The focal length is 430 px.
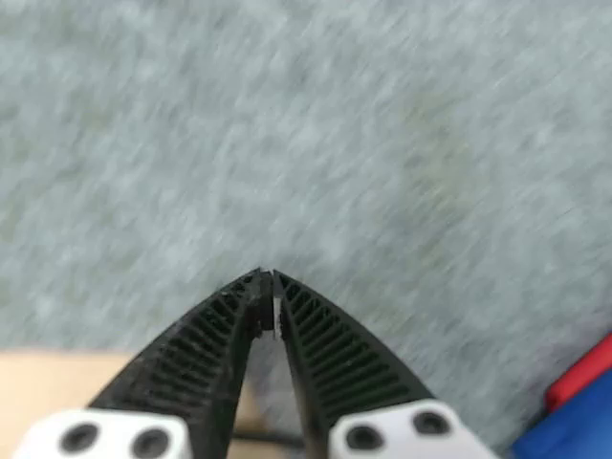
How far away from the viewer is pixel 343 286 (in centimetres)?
14.9

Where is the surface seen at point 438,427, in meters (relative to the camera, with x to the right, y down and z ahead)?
(0.025, 0.037, 0.079)

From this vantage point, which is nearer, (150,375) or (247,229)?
(150,375)

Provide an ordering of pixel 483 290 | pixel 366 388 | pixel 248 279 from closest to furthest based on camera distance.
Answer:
1. pixel 366 388
2. pixel 248 279
3. pixel 483 290

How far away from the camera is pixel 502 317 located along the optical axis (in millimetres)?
166

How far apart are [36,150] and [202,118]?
1.89 inches

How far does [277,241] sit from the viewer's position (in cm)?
14.3

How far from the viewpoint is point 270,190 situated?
14.3 cm

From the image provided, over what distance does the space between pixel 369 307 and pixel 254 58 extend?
93mm

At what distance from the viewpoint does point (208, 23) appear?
0.14 m

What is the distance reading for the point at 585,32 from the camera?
7.24 inches

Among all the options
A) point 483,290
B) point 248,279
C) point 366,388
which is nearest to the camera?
point 366,388

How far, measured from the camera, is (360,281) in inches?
5.94

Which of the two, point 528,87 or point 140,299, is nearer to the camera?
point 140,299

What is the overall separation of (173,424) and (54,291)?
0.07m

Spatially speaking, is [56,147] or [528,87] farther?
[528,87]

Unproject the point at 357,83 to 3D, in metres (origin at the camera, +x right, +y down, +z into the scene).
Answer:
(0.020, -0.049, 0.154)

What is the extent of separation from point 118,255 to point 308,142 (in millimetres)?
70

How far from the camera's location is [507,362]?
6.53 inches

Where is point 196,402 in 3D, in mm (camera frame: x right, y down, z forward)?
(-20, 34, 83)

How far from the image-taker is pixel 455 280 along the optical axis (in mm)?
161

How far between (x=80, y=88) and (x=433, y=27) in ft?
0.41
